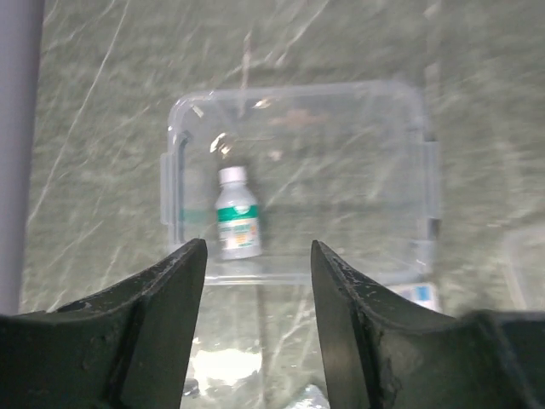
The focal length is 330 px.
Query: What is the length of the white bottle at its widest or tallest, whichever is longer (m)?
Result: 0.099 meters
Query: Determine whether the white bottle is wider than 0.027 meters. Reply YES or NO.
Result: YES
Query: Estimate how far from the lens the box at (x=339, y=158) is. Measure in m.
Result: 0.394 meters
Query: Distance, the box at (x=339, y=158) to the white bottle at (x=237, y=204) (m)?
Result: 0.134 meters
